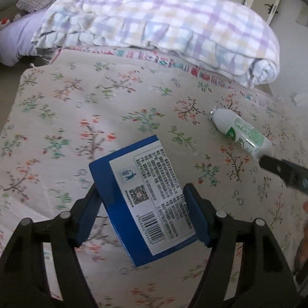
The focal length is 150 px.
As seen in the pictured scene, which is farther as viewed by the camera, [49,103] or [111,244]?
[49,103]

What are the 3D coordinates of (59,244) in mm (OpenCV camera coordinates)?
(-43, 43, 47)

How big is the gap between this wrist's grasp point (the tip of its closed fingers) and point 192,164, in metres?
0.08

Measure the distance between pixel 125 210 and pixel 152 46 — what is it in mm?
279

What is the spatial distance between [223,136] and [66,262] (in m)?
0.23

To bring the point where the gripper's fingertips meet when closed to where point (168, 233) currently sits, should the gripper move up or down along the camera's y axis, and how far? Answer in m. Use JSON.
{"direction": "down", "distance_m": 0.027}

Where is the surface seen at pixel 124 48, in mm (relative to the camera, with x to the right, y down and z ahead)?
(-58, -223, 244)

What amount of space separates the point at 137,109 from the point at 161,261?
0.20 m

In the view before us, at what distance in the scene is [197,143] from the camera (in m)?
0.20

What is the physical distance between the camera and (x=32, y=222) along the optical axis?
56 millimetres

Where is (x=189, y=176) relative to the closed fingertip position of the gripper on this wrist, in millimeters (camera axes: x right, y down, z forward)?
(54, -3, 42)

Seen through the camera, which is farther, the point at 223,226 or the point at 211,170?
the point at 211,170

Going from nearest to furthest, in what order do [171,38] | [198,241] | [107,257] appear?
[107,257], [198,241], [171,38]

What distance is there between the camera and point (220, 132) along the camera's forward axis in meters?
0.21

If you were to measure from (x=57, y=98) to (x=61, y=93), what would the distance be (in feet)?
0.03

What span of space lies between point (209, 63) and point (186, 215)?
0.27 metres

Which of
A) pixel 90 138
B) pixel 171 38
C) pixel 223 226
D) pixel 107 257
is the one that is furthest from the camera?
pixel 171 38

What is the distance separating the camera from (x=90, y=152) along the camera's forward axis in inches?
6.32

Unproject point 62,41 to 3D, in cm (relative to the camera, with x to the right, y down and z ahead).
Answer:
(-23.4, -29.5, 23.8)

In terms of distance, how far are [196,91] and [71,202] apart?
0.846ft

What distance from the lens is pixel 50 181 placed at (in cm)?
13.5

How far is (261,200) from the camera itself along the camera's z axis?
0.575 feet

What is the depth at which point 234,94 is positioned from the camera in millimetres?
254

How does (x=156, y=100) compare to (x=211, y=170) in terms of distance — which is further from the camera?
(x=156, y=100)

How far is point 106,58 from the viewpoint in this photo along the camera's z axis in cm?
23.3

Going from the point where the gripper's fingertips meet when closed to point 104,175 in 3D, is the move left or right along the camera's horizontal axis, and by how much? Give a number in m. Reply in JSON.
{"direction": "left", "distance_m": 0.024}

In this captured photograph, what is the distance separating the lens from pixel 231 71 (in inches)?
9.11
